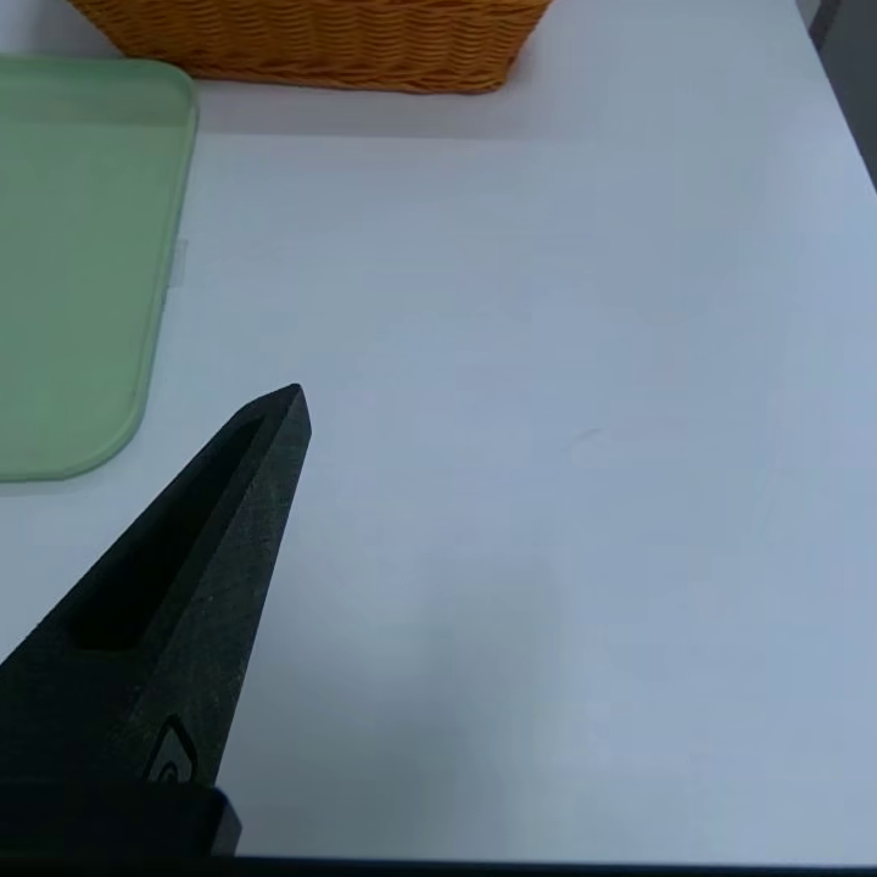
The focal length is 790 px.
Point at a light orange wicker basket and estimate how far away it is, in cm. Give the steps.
Location: (426, 46)
Endpoints: (117, 46), (520, 46)
Apparent span = 520 - 117 = 403 px
Real span ≈ 22.6 cm
Distance from the camera = focal length * real span / apparent span = 790 * 22.6 / 403 = 44.3 cm
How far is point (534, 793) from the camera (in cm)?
29.2
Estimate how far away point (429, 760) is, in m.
0.29
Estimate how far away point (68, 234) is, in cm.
39.3
